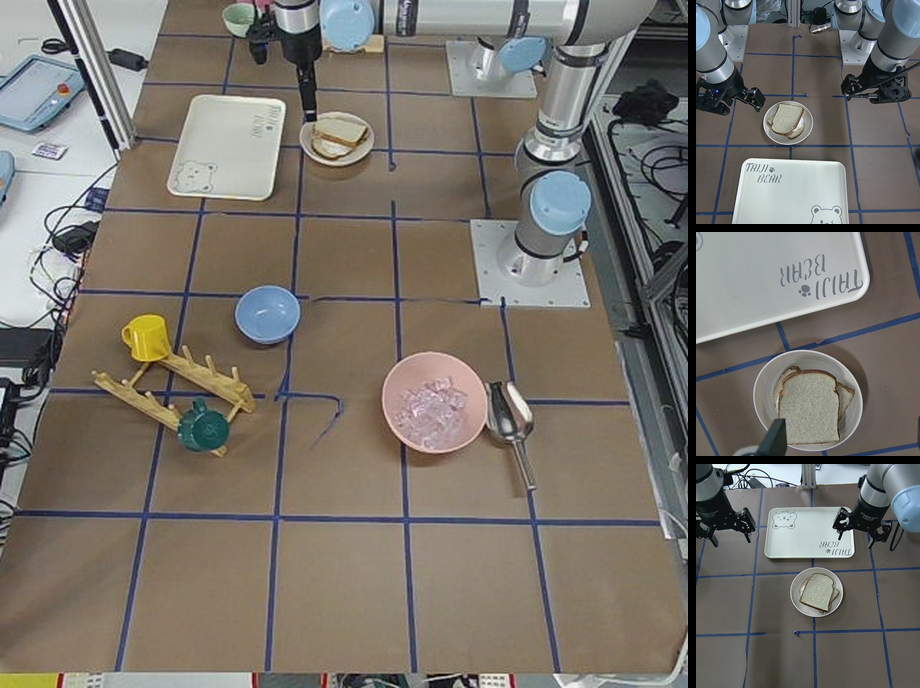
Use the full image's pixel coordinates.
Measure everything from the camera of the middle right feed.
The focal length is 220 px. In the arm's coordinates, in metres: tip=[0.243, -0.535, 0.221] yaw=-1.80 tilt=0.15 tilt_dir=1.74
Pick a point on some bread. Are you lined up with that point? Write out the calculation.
Bread: at (810, 409)
Going straight down, the gripper lands at: (858, 355)
Gap right in the image ≈ -0.082 m
Gap up in the image ≈ -0.088 m
Image right, in the arm's axes = (cos(yaw), sin(yaw)) = (cos(-1.80), sin(-1.80)) = (-0.227, -0.974)
Image up, in the arm's axes = (-sin(yaw), cos(yaw)) = (0.974, -0.227)
Move = gap right × image right + gap up × image up = -0.082 × (-0.227, -0.974) + (-0.088) × (0.974, -0.227) = (-0.067, 0.100) m
Target = tip + move = (0.243, -0.535) + (-0.067, 0.100) = (0.176, -0.435) m
Distance to move = √((-0.067)² + 0.100²) = 0.120 m
Lined up (within 0.02 m)? 0.120 ≥ 0.02, so no
